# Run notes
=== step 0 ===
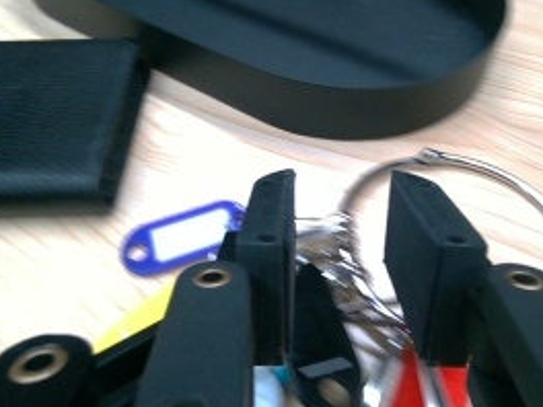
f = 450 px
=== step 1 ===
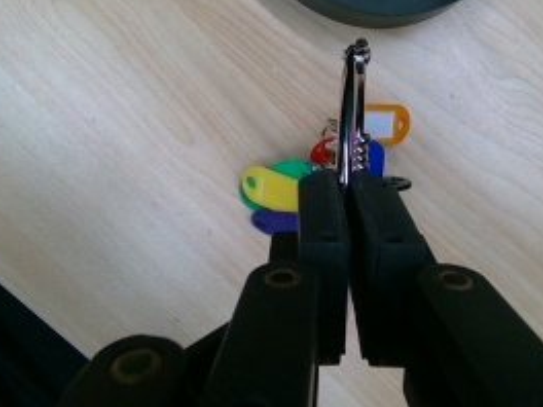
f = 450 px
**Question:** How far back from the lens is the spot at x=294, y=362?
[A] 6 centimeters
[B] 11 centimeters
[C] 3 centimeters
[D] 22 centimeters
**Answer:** A

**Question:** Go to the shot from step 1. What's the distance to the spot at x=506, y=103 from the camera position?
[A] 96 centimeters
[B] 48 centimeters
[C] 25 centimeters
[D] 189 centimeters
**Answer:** C

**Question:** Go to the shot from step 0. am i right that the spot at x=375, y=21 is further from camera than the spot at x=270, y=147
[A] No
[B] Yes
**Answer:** B

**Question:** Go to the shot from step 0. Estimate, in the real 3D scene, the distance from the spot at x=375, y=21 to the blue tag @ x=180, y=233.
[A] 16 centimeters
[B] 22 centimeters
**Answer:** A

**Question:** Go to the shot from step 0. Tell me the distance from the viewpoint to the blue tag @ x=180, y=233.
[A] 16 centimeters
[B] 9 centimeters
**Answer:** A

